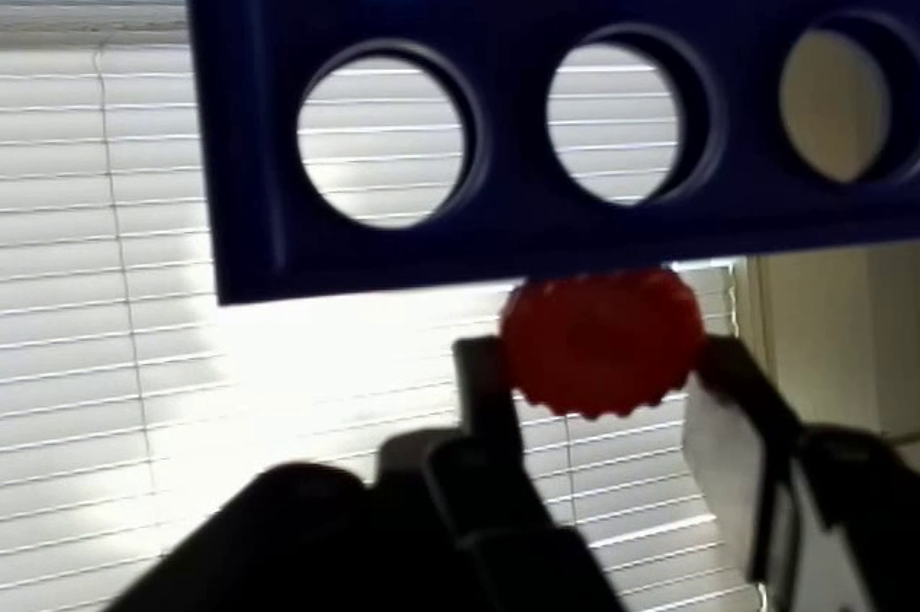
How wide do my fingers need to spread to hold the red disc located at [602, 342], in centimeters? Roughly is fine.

Approx. 2 centimeters.

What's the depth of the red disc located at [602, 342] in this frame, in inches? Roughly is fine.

Approx. 6 inches.

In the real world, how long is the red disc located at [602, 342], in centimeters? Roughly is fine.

Approx. 3 centimeters.

